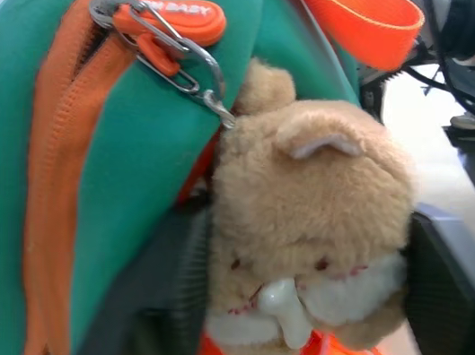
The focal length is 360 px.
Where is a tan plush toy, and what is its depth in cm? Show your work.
Pixel: (304, 225)
Endpoints: (211, 208), (408, 223)
Apparent span = √((408 - 211)² + (223 - 208)²) = 198 px
True span ≈ 4.6 cm
Distance = focal length · true span / apparent span = 360 · 4.6 / 198 = 8.4 cm
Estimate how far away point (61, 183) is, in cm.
8.7
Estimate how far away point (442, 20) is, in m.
0.248
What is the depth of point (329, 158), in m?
0.081
